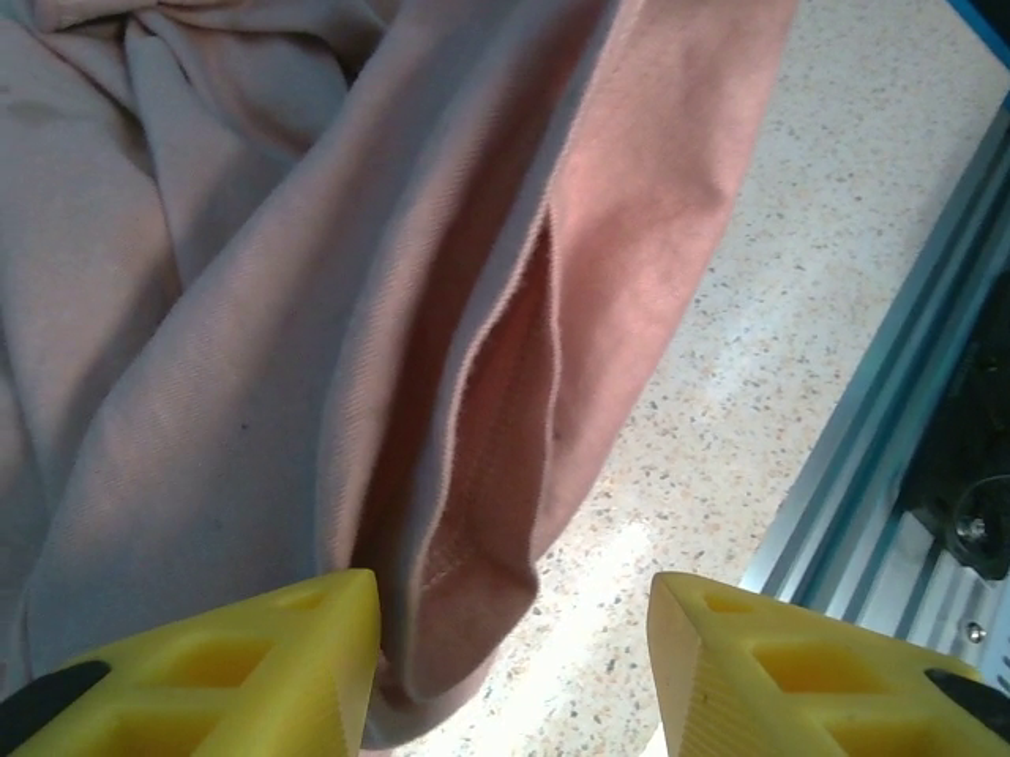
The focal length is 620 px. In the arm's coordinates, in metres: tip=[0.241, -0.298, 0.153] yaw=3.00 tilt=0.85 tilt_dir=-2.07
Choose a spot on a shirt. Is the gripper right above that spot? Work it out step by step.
Shirt: at (237, 395)
Going straight down, the gripper lands at: (371, 583)
Gap right in the picture ~ -0.045 m
Gap up in the picture ~ 0.037 m
Picture right, in the arm's axes = (cos(yaw), sin(yaw)) = (cos(3.00), sin(3.00)) = (-0.990, 0.141)
Picture up, in the arm's axes = (-sin(yaw), cos(yaw)) = (-0.141, -0.990)
Move = gap right * picture right + gap up * picture up = -0.045 * (-0.990, 0.141) + 0.037 * (-0.141, -0.990) = (0.039, -0.043) m
New position = tip + move = (0.241, -0.298) + (0.039, -0.043) = (0.280, -0.341) m
Distance to move = sqrt(0.039**2 + (-0.043)**2) = 0.058 m
Lined up (within 0.02 m)? 0.058 >= 0.02, so no
